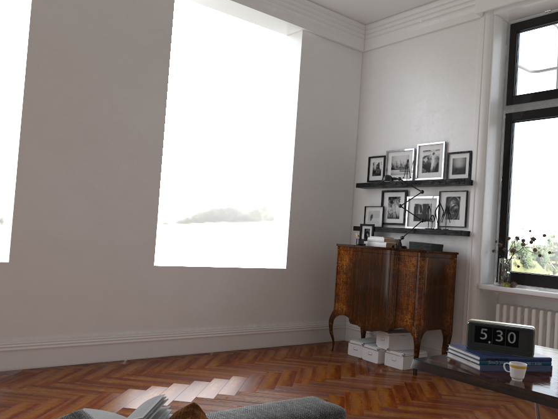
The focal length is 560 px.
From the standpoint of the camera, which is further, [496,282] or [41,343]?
[496,282]

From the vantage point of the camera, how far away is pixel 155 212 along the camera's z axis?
5.36 metres

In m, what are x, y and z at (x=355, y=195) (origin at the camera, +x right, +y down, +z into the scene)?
(0.97, -0.17, 7.00)

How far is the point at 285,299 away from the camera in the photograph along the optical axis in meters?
6.36

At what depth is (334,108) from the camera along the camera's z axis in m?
6.82

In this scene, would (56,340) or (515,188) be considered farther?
(515,188)

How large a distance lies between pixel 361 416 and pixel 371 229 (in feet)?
9.42

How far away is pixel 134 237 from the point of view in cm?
523

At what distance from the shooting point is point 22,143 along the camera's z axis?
463cm

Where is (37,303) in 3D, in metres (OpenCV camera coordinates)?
(-2.03, 0.79, 4.70)

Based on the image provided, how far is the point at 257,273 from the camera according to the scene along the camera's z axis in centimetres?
611

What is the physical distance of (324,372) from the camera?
17.0 feet

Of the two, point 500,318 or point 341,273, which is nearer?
point 500,318

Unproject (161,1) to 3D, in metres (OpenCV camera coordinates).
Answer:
(-1.13, -1.99, 5.39)

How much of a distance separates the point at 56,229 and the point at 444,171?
3.91 m

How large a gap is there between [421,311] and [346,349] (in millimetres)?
1338

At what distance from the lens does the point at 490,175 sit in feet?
18.5

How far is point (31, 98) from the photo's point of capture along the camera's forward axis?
4.67 meters

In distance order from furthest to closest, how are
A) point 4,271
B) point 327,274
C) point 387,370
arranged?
point 327,274, point 387,370, point 4,271

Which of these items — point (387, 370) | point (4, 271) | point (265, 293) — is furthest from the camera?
point (265, 293)

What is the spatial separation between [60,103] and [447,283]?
4.01 metres

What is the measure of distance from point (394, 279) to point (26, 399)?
342 cm

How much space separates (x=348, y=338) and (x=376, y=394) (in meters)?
2.31
